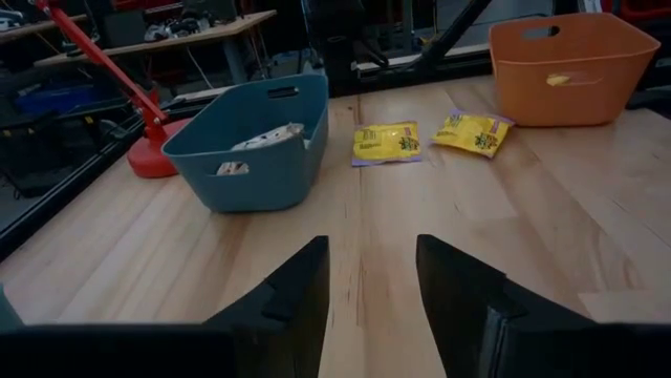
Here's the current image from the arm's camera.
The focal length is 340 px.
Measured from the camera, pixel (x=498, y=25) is 20 inches away.
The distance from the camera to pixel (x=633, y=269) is 9 inches.
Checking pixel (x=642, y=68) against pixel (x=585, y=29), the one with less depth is pixel (x=642, y=68).
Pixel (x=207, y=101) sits 26 inches from the camera.
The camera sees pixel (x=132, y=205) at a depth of 16 inches.
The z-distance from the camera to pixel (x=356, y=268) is 11 inches.
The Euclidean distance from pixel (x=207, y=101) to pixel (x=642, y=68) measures 25 inches.
